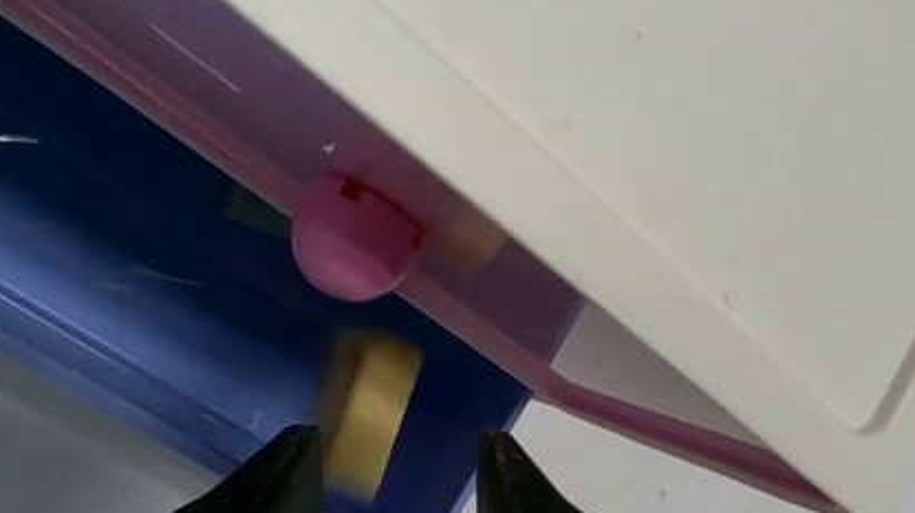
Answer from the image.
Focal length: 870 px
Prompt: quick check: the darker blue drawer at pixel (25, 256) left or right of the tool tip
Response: left

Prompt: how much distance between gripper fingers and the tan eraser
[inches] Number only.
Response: 0.3

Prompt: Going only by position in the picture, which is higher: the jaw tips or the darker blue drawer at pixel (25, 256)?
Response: the darker blue drawer at pixel (25, 256)

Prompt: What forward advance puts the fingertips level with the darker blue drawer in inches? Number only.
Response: 2.9

